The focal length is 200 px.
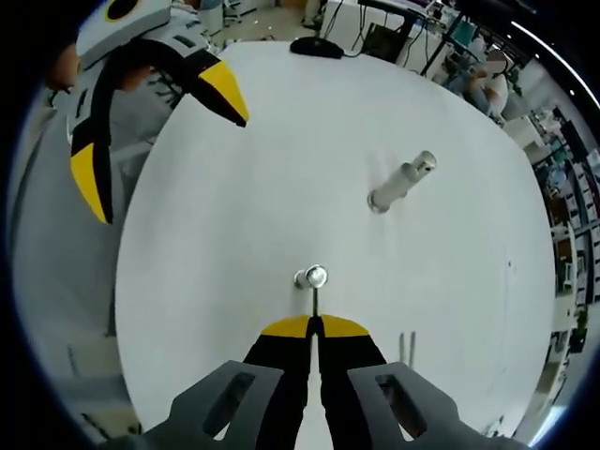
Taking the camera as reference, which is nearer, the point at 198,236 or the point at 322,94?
the point at 198,236

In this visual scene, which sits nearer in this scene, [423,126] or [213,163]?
[213,163]

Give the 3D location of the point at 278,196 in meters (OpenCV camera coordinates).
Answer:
(-0.030, -0.031, 0.190)

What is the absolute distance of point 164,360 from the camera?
12.5cm

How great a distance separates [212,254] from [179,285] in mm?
46

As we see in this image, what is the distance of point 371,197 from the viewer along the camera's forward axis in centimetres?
20.1

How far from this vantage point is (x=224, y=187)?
18.5 cm

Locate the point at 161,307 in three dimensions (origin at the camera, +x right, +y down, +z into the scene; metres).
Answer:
(-0.143, 0.077, 0.142)

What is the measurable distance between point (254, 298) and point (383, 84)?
15.87 inches

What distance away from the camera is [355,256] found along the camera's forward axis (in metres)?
0.18

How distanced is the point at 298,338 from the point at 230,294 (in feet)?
0.33

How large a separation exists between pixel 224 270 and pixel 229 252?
1.7cm

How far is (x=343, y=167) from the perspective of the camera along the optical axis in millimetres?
210

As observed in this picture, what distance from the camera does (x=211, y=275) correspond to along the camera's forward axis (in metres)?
0.16

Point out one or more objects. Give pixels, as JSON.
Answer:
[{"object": "thin cotter pin", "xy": [316, 300]}]

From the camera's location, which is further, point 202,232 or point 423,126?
point 423,126

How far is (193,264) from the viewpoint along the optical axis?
160mm

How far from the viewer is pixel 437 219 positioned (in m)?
0.21
